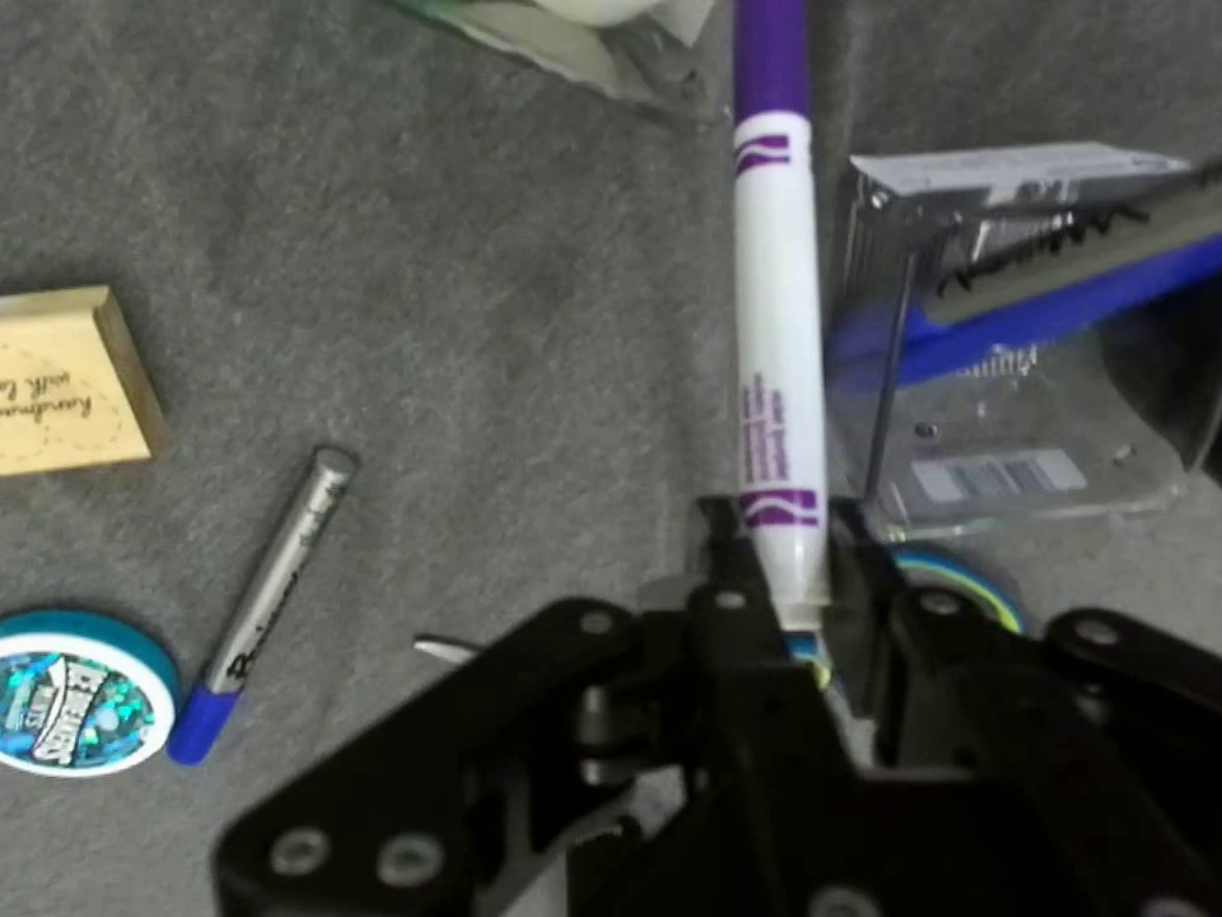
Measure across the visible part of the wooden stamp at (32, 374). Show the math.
True size ≈ 5.4 cm
Edges: (23, 294), (44, 471)
Apparent size = sqrt((44 - 23)^2 + (471 - 294)^2) = 178 px
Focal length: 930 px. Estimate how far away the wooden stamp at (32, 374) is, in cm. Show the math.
Distance = focal length * true size / apparent size = 930 * 5.4 / 178 = 28.2 cm
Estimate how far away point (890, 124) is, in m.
0.28
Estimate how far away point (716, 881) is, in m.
0.08
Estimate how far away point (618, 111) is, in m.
0.27
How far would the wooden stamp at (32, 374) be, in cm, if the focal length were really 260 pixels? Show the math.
Distance = focal length * true size / apparent size = 260 * 5.4 / 178 = 7.9 cm
